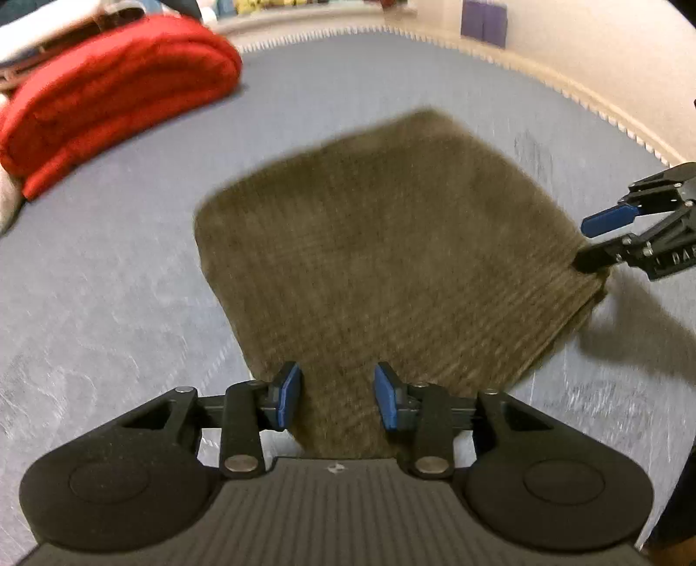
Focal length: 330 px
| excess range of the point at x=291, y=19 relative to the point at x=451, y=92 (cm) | 38.4 |
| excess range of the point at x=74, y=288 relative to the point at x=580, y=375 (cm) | 8.5 |
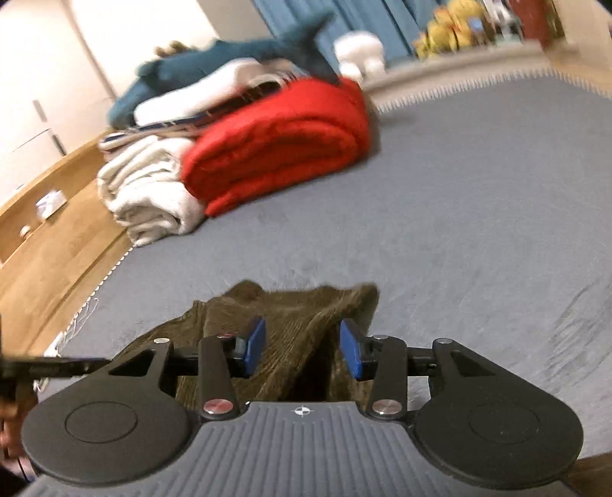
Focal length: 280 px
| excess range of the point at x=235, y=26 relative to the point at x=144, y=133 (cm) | 24.5 |
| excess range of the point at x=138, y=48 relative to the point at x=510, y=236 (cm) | 79.6 |
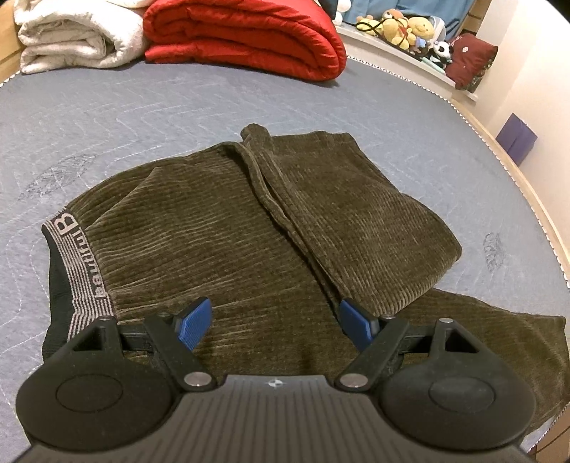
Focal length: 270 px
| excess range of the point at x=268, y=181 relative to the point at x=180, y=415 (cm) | 28.4 |
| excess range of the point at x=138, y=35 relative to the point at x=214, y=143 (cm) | 8.8 |
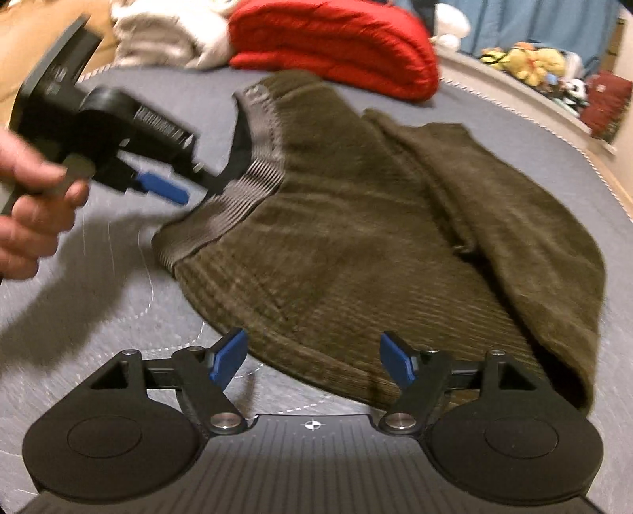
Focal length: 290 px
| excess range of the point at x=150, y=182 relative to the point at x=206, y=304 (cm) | 3.3 |
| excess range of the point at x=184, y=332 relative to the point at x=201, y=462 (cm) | 16.2 |
